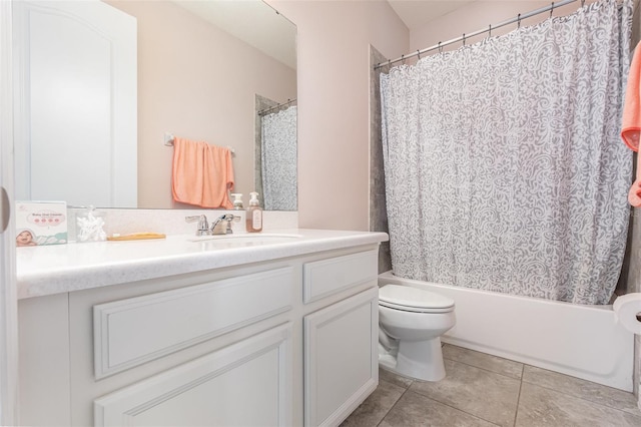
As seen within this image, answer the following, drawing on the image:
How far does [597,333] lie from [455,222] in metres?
0.90

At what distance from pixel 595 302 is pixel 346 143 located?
5.48ft

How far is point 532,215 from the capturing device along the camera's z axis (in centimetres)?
170

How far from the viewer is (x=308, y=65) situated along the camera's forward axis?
164 centimetres

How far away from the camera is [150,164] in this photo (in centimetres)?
106

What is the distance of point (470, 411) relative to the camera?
4.26 feet

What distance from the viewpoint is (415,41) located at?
8.74ft

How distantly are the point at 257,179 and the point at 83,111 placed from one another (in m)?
0.70

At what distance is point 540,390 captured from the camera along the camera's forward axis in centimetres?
144

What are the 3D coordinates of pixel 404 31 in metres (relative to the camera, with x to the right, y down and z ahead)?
(0.76, -1.65, 2.59)

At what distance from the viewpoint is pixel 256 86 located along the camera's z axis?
1.43m

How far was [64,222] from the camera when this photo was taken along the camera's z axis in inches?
33.1

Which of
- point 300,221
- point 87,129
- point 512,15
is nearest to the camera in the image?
point 87,129

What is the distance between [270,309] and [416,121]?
5.88ft

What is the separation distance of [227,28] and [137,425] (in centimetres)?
145

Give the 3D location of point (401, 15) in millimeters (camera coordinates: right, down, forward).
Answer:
(697, -1710, 2475)

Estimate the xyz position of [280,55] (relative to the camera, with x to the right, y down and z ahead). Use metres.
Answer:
(-0.21, -0.83, 1.51)

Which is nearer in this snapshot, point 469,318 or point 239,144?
point 239,144

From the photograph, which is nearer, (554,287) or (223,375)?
(223,375)

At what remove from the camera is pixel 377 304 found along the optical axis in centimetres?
129

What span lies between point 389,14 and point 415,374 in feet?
8.59

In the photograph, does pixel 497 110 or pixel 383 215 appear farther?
pixel 383 215

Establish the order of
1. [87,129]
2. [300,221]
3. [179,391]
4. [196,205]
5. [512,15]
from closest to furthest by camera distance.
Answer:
[179,391]
[87,129]
[196,205]
[300,221]
[512,15]
